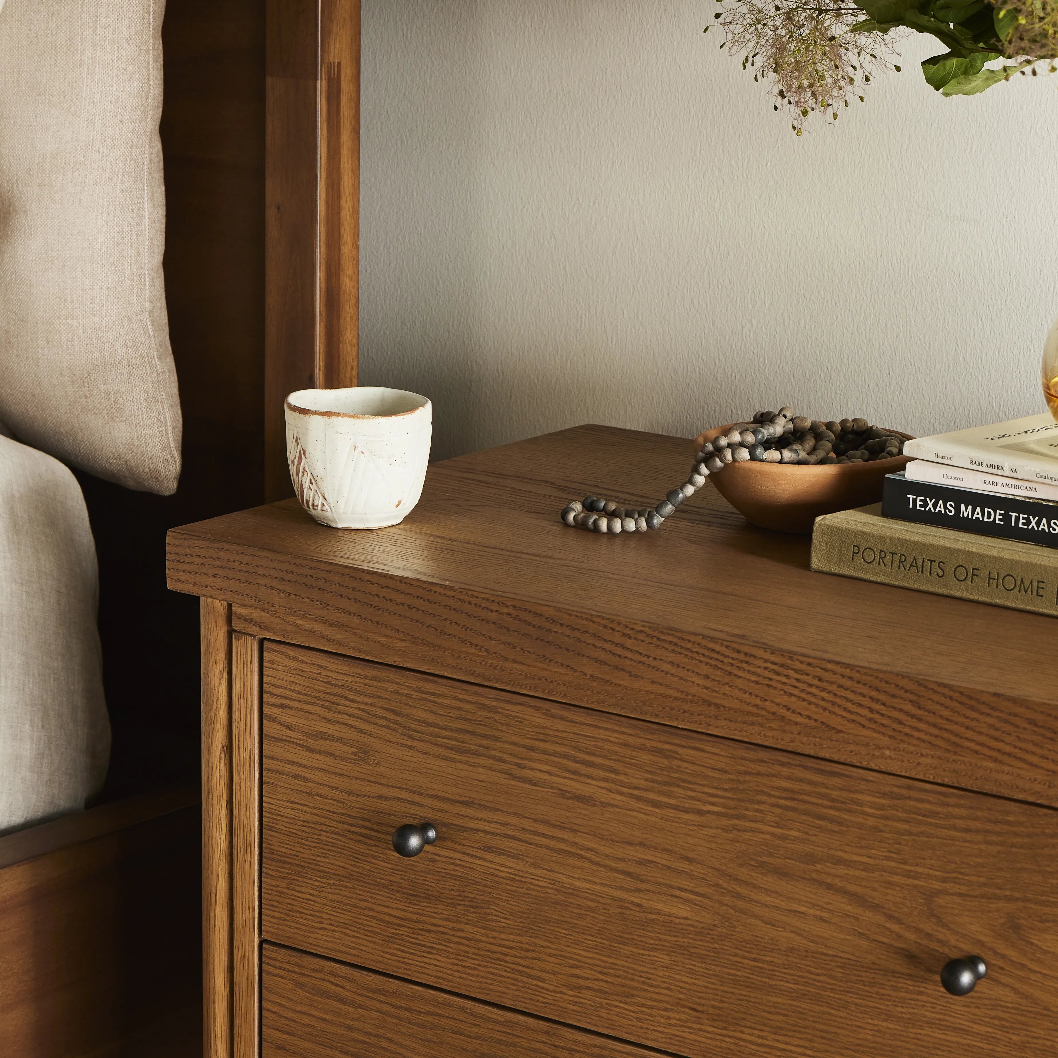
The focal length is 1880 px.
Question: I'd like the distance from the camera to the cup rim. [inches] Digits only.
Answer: 46.2

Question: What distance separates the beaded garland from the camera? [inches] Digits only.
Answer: 44.7

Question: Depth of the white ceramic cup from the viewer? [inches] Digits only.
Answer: 43.5

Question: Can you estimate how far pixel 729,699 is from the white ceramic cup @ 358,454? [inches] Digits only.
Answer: 10.8

